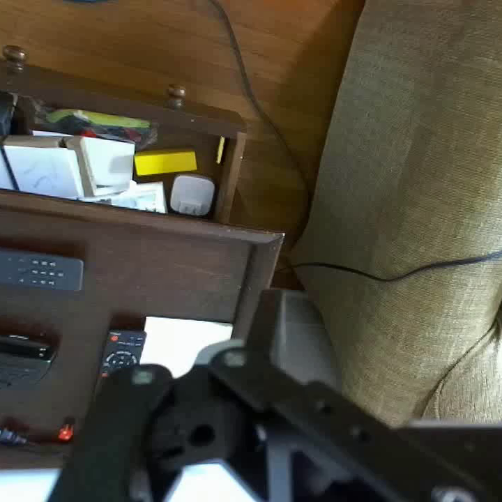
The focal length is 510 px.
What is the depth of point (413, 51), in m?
0.948
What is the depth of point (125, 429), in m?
0.092
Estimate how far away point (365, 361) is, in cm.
90.1
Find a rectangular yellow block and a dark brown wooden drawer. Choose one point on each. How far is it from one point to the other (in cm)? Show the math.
Rectangular yellow block: at (165, 161), depth ≈ 71.5 cm
Dark brown wooden drawer: at (96, 90), depth ≈ 63.2 cm
Gap in the image plane ≈ 9.3 cm
Depth gap = 71.5 - 63.2 = 8.3 cm
Distance = √(gap in the image plane² + depth gap²) = √(9.3² + 8.3²) = 12.5 cm
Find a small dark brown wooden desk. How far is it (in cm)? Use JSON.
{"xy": [172, 272], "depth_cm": 70.4}
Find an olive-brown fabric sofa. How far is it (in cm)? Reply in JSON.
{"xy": [430, 173], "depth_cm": 81.3}
